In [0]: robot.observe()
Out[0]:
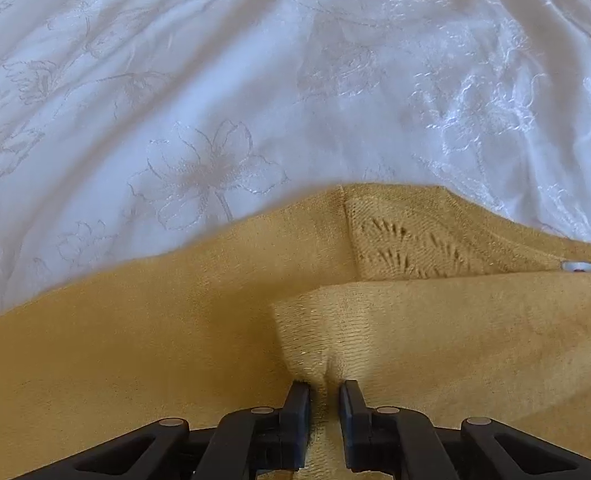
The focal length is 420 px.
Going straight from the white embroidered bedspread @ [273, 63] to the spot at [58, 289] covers 179 millimeters.
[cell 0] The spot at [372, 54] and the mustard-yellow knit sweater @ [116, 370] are 236 millimeters apart.
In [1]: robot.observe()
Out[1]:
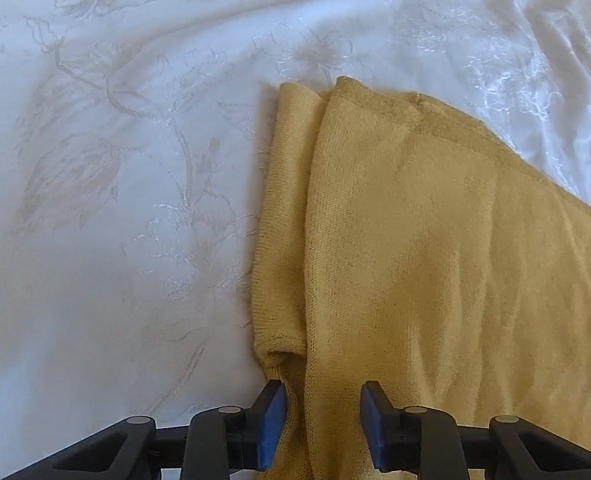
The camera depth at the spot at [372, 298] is 184 millimeters.
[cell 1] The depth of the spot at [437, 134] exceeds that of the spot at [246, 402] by 85 millimeters.
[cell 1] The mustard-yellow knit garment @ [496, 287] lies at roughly 201 millimeters from the camera.
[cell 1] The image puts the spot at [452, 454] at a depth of 73 millimeters.
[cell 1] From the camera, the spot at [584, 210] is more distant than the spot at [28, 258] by 97 millimeters.
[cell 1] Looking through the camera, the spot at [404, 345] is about 177 millimeters away.
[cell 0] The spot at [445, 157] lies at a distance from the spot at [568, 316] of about 107 millimeters.
